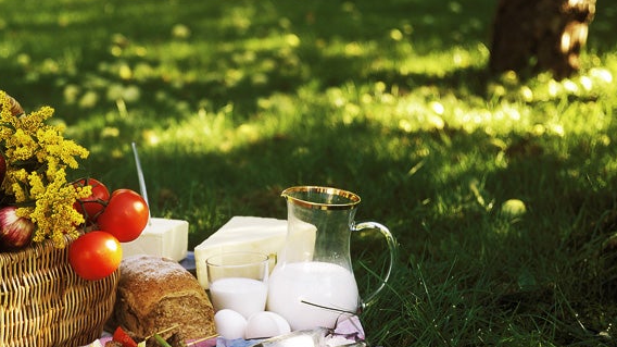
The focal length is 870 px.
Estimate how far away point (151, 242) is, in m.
2.650
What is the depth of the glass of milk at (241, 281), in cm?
247.7
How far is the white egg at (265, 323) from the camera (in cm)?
232.8
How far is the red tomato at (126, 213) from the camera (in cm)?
227.1
